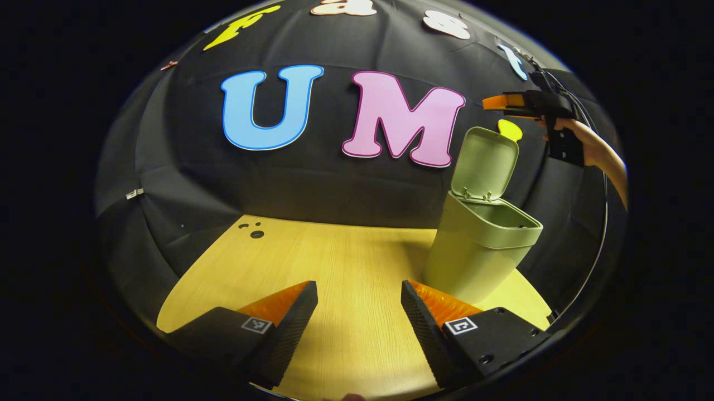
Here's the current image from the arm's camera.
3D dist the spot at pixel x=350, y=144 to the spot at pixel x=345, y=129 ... 5.2 cm
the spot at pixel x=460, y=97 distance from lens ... 39.0 cm
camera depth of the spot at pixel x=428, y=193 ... 58.1 cm
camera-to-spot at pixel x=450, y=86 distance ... 37.2 cm
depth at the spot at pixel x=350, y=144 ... 47.8 cm
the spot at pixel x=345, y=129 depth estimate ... 45.1 cm
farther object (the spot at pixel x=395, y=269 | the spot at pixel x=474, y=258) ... the spot at pixel x=395, y=269
